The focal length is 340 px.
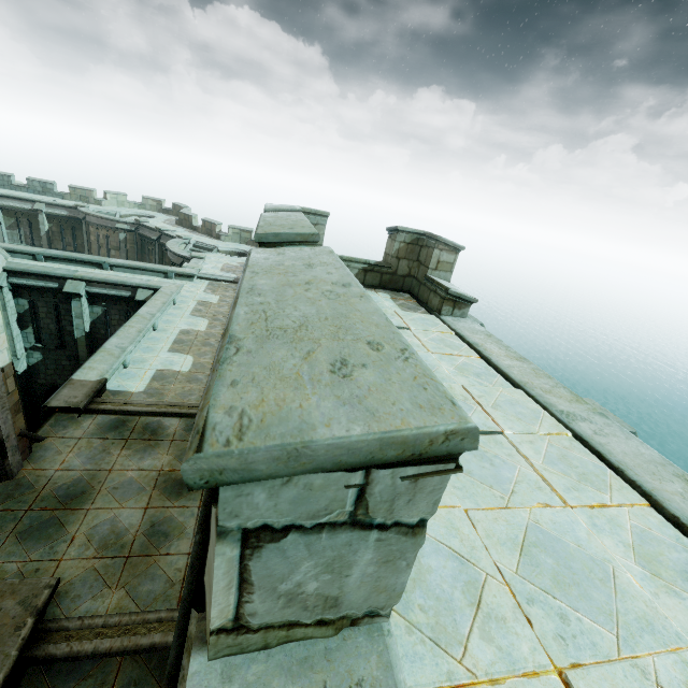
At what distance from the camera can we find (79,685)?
4543 mm

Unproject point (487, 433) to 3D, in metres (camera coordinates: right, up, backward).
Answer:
(1.39, -0.87, -3.32)

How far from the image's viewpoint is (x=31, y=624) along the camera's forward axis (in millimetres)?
4500

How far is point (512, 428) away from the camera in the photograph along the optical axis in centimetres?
344

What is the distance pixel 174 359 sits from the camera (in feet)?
41.2

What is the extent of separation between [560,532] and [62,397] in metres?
10.8

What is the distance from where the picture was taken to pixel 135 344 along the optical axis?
39.7ft

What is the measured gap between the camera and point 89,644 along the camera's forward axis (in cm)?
483

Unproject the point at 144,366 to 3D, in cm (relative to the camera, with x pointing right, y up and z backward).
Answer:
(-684, -76, -1180)

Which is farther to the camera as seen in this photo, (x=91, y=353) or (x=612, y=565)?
(x=91, y=353)

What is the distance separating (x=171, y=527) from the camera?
6.64 m

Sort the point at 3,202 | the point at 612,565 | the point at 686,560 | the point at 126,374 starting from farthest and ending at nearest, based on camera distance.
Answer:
the point at 3,202, the point at 126,374, the point at 686,560, the point at 612,565

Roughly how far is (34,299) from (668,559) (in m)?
23.2

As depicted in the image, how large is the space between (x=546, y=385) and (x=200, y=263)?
23.1 metres

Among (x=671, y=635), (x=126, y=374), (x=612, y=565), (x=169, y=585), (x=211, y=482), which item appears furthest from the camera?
(x=126, y=374)

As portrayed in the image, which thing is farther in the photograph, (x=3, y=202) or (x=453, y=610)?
(x=3, y=202)

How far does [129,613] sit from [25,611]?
130cm

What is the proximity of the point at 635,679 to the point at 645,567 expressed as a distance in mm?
896

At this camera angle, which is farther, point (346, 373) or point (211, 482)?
point (346, 373)

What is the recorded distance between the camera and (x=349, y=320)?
1.32 m

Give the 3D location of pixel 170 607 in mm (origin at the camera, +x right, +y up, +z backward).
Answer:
(-2752, -4184, -5453)

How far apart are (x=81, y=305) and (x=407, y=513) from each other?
830 inches

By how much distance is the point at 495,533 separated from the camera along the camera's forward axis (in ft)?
7.38
